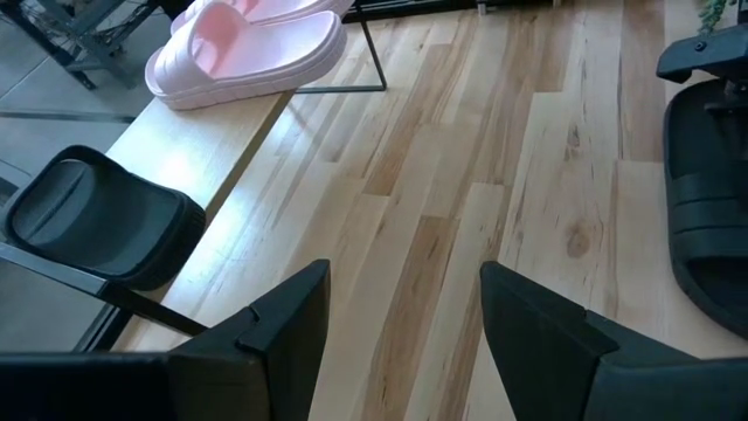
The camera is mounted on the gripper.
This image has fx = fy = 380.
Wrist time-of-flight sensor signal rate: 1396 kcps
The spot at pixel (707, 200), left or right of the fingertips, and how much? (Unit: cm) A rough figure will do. right: 23 cm
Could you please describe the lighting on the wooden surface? The wooden surface is well lit, with a bright, shiny reflection towards the left.
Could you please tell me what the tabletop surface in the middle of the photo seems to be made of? It seems to be made of wood, with light and darker brown strips.
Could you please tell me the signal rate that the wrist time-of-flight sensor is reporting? 1396 kcps
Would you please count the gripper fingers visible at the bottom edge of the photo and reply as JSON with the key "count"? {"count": 2}
